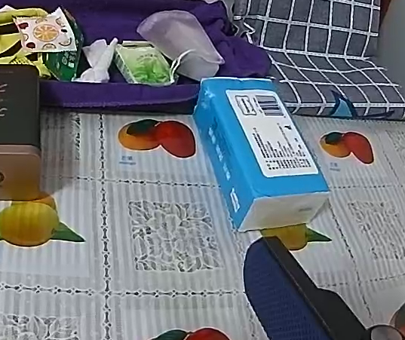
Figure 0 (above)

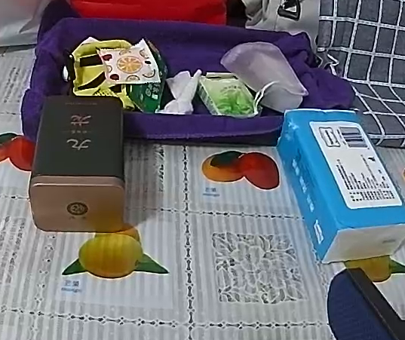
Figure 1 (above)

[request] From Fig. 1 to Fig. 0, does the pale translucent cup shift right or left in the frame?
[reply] left
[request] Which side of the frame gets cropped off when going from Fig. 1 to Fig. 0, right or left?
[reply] left
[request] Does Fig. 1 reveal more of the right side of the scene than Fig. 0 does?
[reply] no
